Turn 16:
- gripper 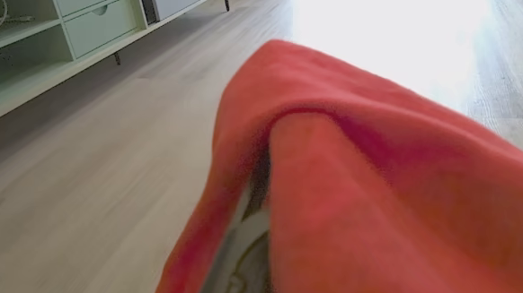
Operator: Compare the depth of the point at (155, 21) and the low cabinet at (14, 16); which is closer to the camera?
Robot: The low cabinet at (14, 16).
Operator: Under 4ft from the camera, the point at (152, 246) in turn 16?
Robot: Yes.
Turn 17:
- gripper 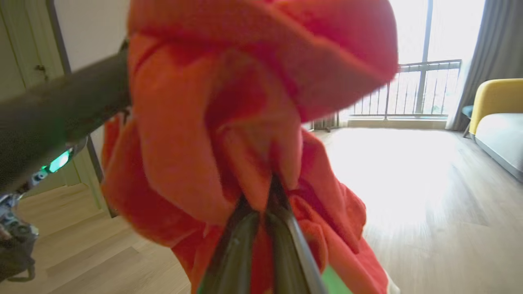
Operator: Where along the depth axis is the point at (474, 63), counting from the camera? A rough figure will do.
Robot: Approximately 8ft.
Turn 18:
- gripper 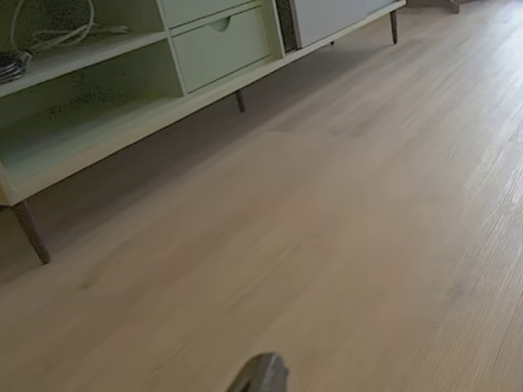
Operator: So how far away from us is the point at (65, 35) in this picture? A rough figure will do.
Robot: Approximately 5ft.
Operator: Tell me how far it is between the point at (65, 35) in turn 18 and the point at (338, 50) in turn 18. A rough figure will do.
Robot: Approximately 5ft.
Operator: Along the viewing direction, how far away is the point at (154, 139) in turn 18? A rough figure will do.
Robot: Approximately 7ft.
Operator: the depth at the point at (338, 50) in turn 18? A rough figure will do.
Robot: Approximately 9ft.
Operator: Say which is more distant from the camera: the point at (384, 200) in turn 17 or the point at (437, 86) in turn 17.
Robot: The point at (437, 86) in turn 17.
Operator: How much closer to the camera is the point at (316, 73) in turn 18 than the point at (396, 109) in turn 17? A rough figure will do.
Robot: 3ft.
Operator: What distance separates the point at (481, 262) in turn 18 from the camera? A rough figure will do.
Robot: Approximately 3ft.
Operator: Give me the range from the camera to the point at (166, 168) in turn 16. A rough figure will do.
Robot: Approximately 4ft.
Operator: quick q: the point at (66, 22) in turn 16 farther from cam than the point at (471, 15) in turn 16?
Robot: No.
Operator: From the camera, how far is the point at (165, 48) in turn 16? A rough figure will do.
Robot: Approximately 7ft.
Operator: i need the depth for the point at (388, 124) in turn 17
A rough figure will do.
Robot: Approximately 11ft.
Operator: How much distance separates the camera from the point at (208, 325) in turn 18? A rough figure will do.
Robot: Approximately 3ft.
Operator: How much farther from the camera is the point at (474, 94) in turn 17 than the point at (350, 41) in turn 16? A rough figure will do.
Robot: 2ft.
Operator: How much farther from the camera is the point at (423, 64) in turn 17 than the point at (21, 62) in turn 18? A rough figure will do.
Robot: 5ft.
